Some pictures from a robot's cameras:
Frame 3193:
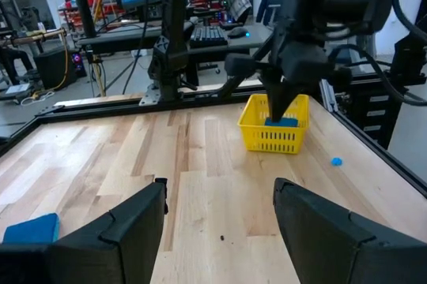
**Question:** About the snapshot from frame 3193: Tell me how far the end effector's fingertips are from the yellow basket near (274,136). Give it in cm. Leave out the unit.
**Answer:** 34.3

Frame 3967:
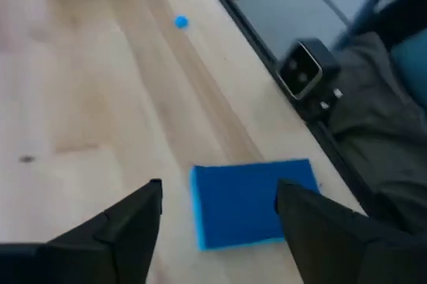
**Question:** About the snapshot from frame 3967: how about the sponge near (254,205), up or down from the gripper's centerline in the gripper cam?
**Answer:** down

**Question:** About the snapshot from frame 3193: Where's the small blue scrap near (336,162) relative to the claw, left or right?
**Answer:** right

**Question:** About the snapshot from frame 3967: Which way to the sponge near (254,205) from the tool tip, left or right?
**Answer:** right

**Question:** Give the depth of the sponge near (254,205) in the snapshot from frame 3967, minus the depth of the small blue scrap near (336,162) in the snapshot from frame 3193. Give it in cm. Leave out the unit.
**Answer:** -20.1

